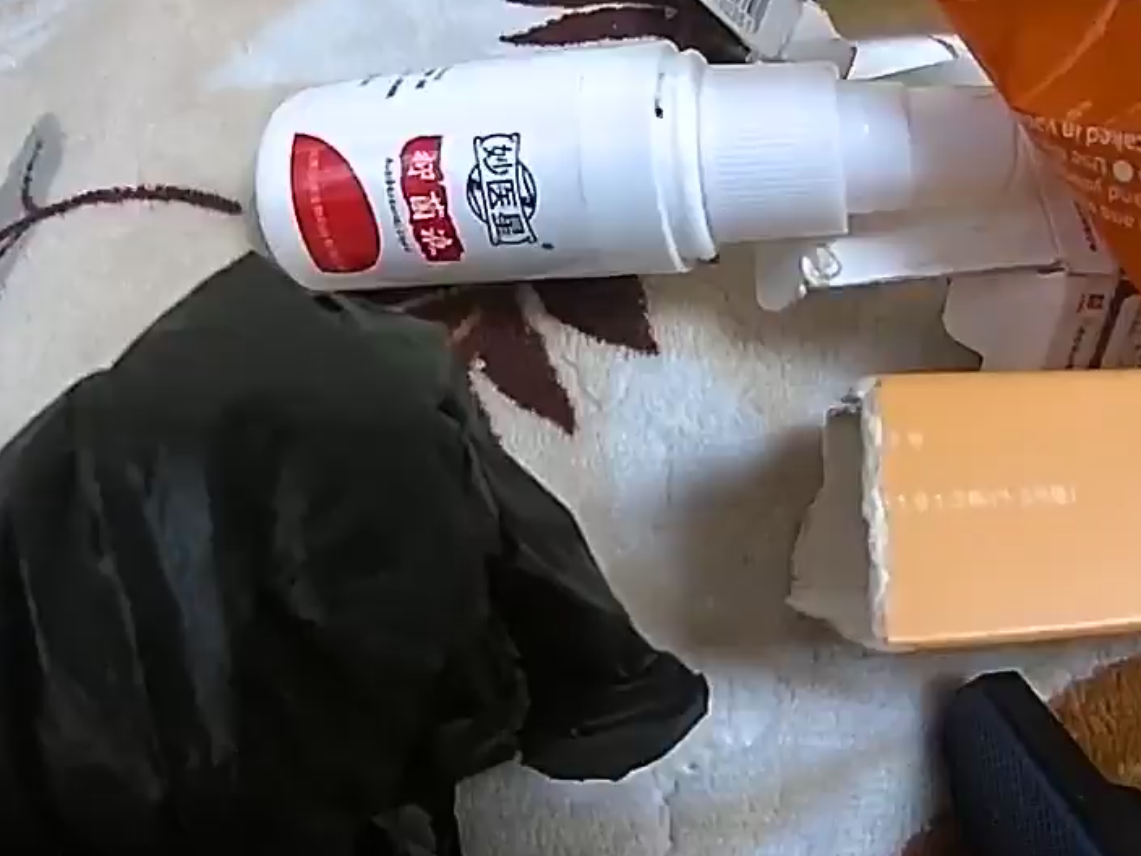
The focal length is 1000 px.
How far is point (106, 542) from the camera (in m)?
0.066
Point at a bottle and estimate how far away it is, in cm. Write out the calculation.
Position in the image: (581, 159)
Edge pixels: (632, 43), (643, 273)
Size in the image = sqrt((643 - 632)^2 + (273 - 43)^2) = 230 px
True size: about 2.9 cm
Depth = focal length * true size / size in the image = 1000 * 2.9 / 230 = 12.6 cm
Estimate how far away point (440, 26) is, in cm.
17.8
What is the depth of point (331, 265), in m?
0.133
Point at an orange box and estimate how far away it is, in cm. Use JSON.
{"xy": [978, 511], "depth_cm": 8.1}
